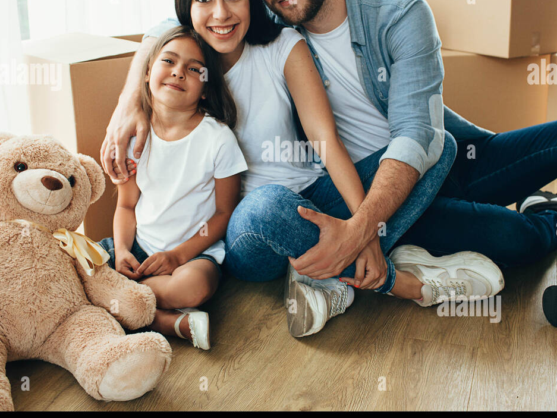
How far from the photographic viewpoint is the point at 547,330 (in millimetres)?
1238

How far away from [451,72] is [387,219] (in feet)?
3.44

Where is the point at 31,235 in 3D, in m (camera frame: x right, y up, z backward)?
(-0.43, -0.05, -1.14)

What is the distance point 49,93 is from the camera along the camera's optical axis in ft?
4.87

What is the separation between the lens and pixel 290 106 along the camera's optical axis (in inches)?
54.4

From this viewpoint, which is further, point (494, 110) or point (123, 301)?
point (494, 110)

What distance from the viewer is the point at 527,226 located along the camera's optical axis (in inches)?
55.8

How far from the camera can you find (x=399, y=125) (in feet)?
4.27

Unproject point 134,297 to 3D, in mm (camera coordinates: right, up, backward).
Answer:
(-262, -161, -1193)

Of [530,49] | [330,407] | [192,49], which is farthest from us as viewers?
[530,49]

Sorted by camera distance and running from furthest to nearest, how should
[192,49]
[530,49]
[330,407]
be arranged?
[530,49]
[192,49]
[330,407]

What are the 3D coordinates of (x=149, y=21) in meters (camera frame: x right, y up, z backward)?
(-0.45, 0.65, -2.22)

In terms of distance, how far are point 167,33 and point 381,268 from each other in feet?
2.11

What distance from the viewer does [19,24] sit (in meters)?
1.74

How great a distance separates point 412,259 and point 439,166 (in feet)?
0.67

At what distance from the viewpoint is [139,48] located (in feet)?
4.64

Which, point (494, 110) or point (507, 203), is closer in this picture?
point (507, 203)

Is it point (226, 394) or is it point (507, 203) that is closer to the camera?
point (226, 394)

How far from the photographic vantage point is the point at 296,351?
1207mm

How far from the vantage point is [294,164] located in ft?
4.65

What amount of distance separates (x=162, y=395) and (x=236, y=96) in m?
0.63

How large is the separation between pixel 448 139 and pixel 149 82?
648 mm
